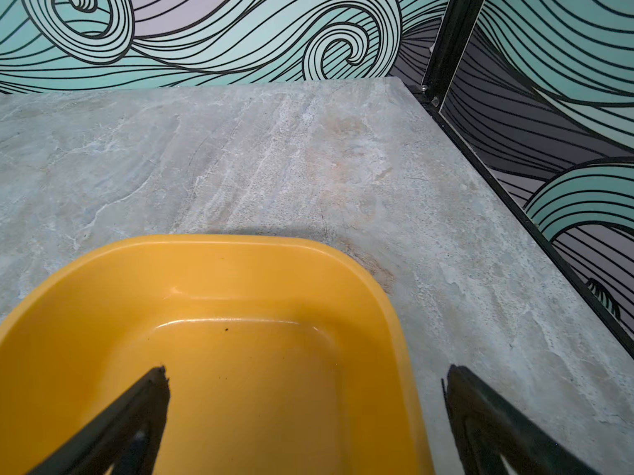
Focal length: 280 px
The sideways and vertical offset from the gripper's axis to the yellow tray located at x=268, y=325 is 0.023 m to the left and 0.049 m down.
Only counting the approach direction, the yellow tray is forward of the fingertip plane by 0.071 m.
